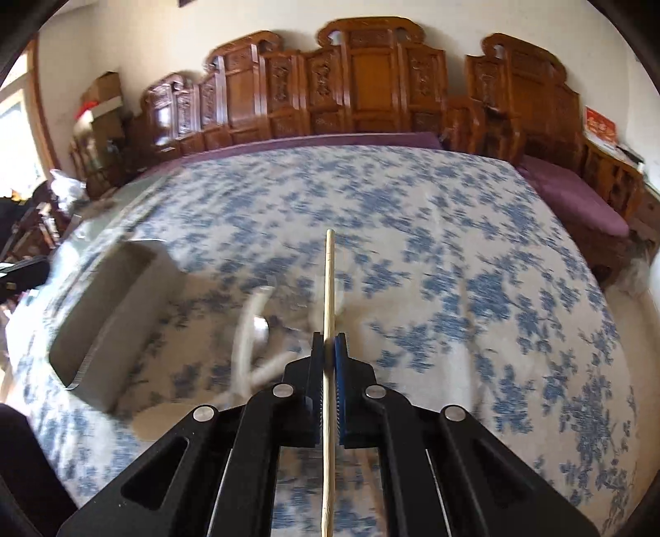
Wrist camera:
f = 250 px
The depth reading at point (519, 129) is 45 cm.
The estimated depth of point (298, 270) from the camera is 27 cm.
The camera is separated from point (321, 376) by 9 cm.
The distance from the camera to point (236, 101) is 111 cm.
